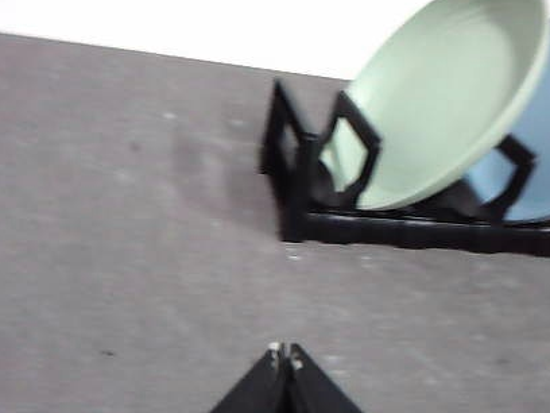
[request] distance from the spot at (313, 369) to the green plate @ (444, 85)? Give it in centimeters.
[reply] 40.6
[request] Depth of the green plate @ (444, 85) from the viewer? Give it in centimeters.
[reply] 48.2
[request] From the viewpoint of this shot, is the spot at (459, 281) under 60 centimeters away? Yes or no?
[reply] Yes
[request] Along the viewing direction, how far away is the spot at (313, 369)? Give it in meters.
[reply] 0.116
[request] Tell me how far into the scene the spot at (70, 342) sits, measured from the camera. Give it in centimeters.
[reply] 30.2
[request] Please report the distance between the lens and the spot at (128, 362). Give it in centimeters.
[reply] 29.7
